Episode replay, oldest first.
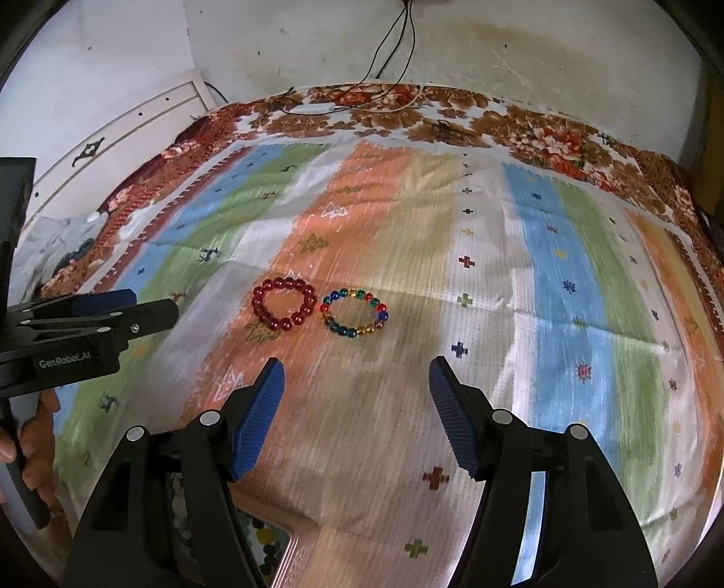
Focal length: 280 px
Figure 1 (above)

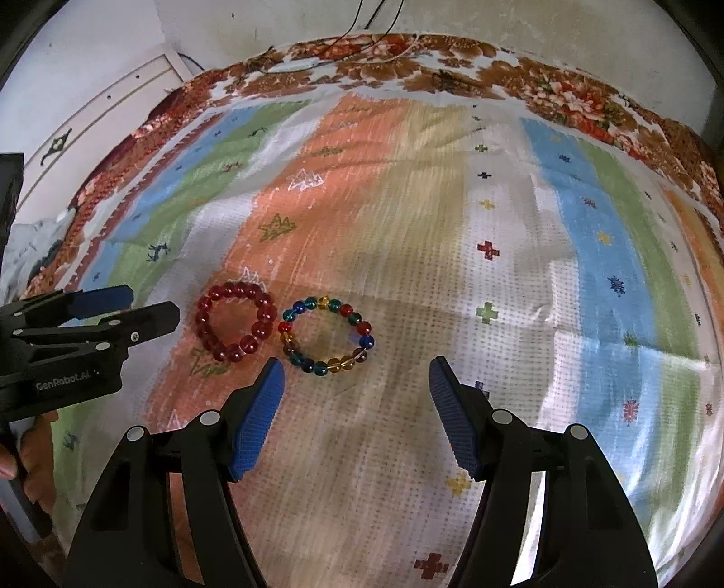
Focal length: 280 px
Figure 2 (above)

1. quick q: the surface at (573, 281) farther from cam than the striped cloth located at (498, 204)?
Nope.
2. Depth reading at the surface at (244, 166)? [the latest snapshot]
12.7 inches.
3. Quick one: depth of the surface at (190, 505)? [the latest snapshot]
1.6 inches.
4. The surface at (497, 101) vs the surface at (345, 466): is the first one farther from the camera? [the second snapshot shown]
Yep.
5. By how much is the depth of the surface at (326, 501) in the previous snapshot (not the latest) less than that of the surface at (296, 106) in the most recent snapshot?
9.9 inches.
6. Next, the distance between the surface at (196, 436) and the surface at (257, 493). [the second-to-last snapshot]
6.2 inches.
